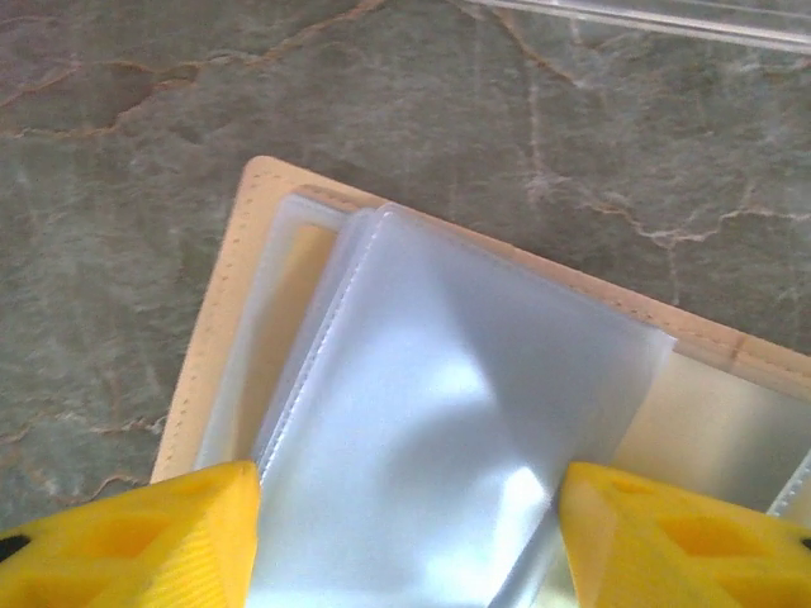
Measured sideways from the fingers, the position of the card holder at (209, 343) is 4.9 cm left.
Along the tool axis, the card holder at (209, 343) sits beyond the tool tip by 3.4 cm.
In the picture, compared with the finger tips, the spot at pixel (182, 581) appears lower.
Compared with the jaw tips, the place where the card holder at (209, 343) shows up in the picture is higher.
